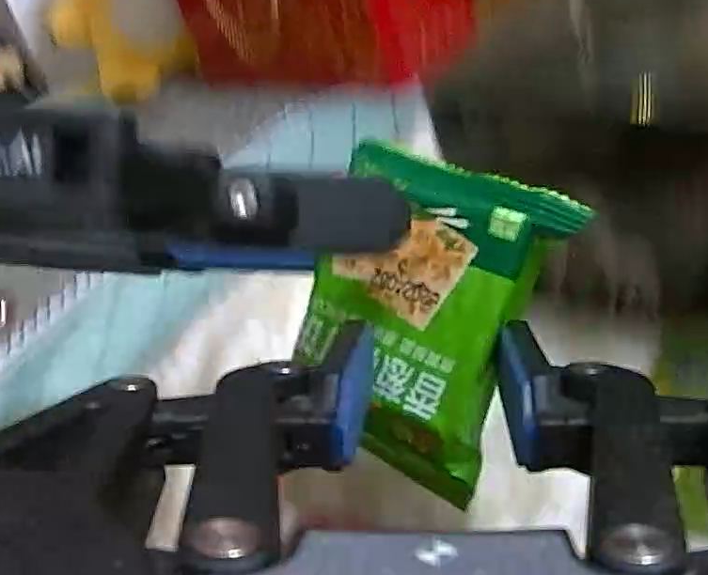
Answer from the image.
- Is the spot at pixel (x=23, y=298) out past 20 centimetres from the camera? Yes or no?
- yes
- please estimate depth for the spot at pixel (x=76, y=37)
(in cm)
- 55.6 centimetres
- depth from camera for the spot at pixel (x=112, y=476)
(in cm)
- 7.2 centimetres
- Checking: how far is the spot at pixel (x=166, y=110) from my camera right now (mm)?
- 512 millimetres
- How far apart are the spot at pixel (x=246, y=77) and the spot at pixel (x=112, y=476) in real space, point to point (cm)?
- 47.3 centimetres
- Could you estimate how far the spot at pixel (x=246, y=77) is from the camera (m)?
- 0.507 metres
